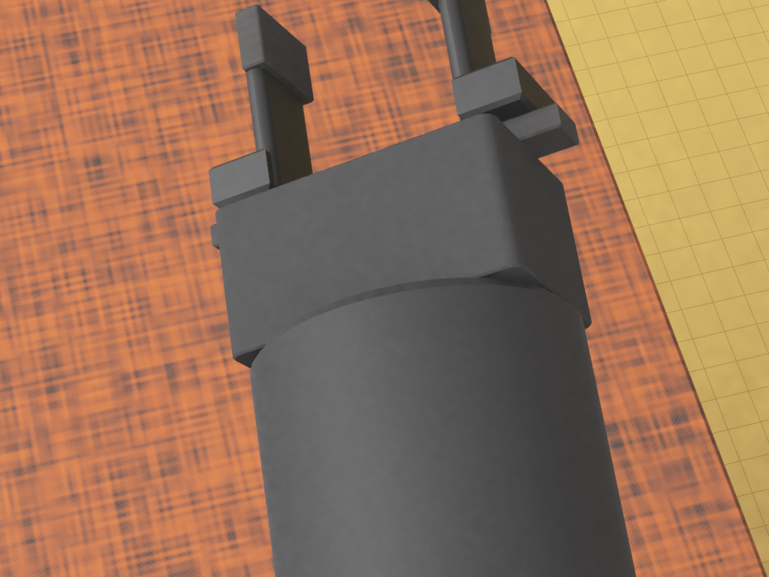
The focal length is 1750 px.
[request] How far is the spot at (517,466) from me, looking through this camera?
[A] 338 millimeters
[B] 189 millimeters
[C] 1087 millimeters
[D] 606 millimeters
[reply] [A] 338 millimeters
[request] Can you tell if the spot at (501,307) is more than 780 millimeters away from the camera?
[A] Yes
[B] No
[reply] [B] No
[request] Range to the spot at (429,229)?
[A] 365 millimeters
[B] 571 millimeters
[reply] [A] 365 millimeters
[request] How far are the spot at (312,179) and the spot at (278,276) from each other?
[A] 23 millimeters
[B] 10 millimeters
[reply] [A] 23 millimeters
